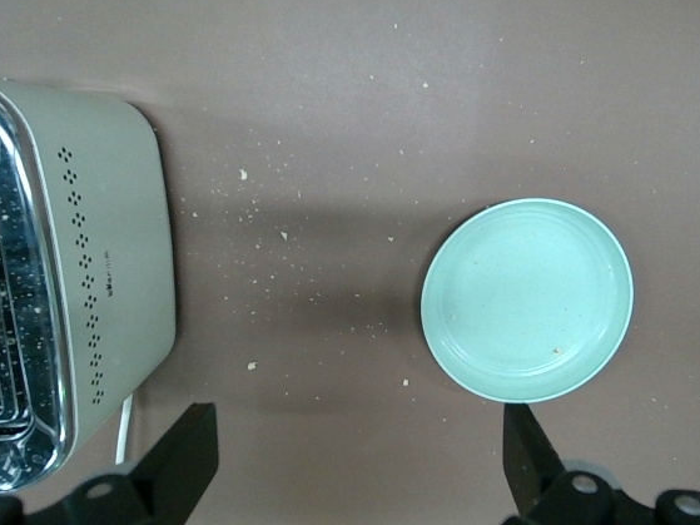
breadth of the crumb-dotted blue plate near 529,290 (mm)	202
